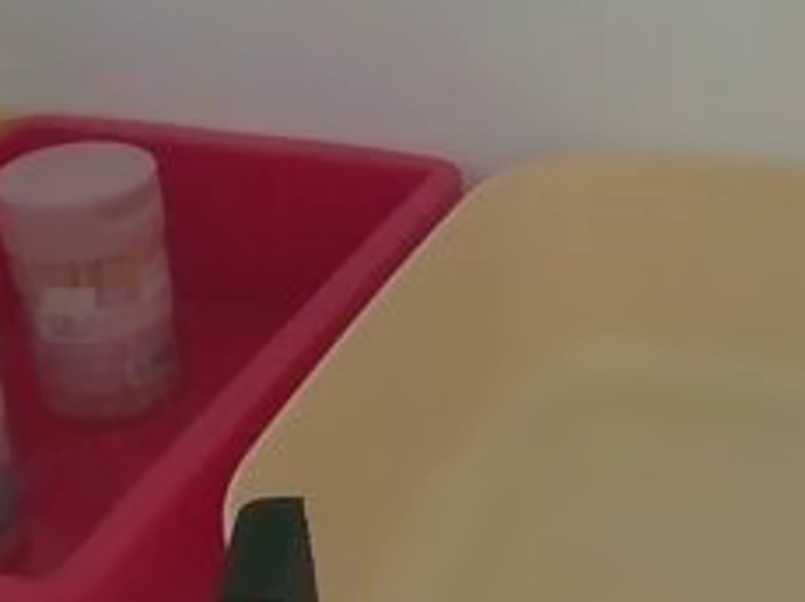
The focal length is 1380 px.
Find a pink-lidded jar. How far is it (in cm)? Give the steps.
Position in the image: (75, 204)
Edges: (70, 143), (109, 417)
Span in pixels = √((109 − 70)² + (417 − 143)²) = 277 px
Physical span ≈ 8.8 cm
Depth = focal length × physical span / span in pixels = 1380 × 8.8 / 277 = 43.8 cm
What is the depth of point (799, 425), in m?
0.442
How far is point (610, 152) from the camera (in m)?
0.466
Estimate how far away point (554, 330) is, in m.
0.464
